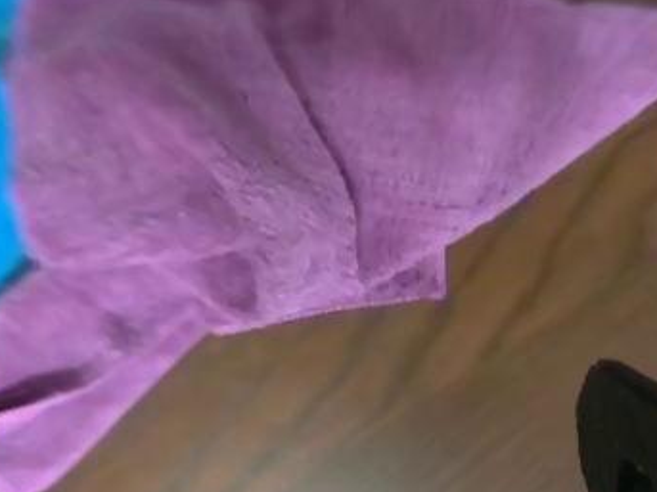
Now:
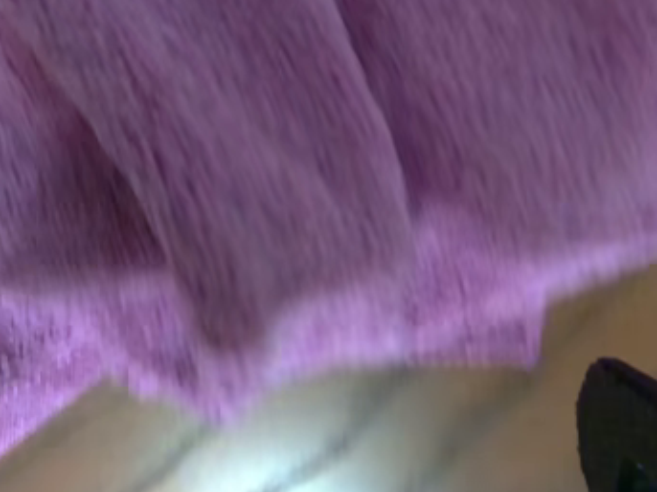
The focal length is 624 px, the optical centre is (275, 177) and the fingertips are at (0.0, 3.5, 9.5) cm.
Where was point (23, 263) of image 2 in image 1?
[169, 240]
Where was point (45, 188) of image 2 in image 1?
[178, 204]
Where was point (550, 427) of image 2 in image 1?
[469, 341]
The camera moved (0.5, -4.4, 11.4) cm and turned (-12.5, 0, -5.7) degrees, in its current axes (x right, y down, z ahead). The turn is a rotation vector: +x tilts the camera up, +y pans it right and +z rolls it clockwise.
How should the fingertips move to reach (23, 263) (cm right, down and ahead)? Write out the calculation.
Match in image 1: (169, 240)
Lens distortion: small
With the camera's turn undone = (169, 240) rotated by (12.5, 0, 5.7) degrees = (170, 93)
Shift in y = 93 − 263 = -170 px
Pixels from centre = 93 − 177 = -84 px
Depth = (focal length × move down − pixels from centre × move ahead) ÷ shift = (624 × (-4.4) − (-84) × 11.4) ÷ (-170) = (-2745.6 − (-957.6)) ÷ (-170) = -1788 ÷ (-170) = 10.5 cm
Right of the camera = (x − centre x) × depth ÷ focal length = (23 − 275) × 10.5 ÷ 624 = -4.2 cm
Down from the camera = (y − centre y) × depth ÷ focal length = (263 − 177) × 10.5 ÷ 624 = 1.4 cm
Offset = (right, down, depth) − fingertips = (-4.2, 1.4, 10.5) − (0.0, 3.5, 9.5) = (-4.2, -2.1, 1.0) cm
If I closed now, would that point be between the fingertips? no
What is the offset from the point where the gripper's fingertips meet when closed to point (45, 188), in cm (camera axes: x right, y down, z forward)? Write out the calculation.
Match in image 1: (178, 204)
Lens distortion: small
With the camera's turn undone = (178, 204) rotated by (12.5, 0, 5.7) degrees = (181, 57)
Shift in x = 181 − 45 = 136 px
Pixels from centre = 181 − 275 = -94 px
Depth = (focal length × move right − pixels from centre × move ahead) ÷ shift = (624 × 0.5 − (-94) × 11.4) ÷ 136 = (312 − (-1071.6)) ÷ 136 = 1383.6 ÷ 136 = 10.2 cm
Right of the camera = (x − centre x) × depth ÷ focal length = (45 − 275) × 10.2 ÷ 624 = -3.8 cm
Down from the camera = (y − centre y) × depth ÷ focal length = (188 − 177) × 10.2 ÷ 624 = 0.2 cm
Offset = (right, down, depth) − fingertips = (-3.8, 0.2, 10.2) − (0.0, 3.5, 9.5) = (-3.8, -3.3, 0.7) cm
If I closed now, would that point be between the fingertips? no
